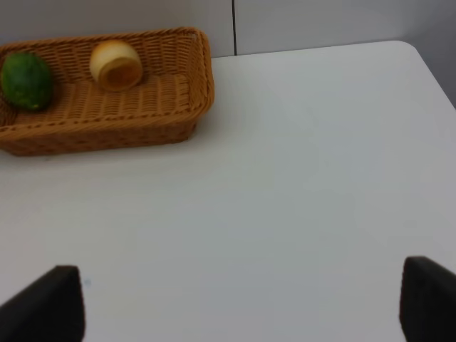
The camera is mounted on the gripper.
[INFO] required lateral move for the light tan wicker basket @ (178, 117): left
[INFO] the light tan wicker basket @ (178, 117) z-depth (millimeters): 492
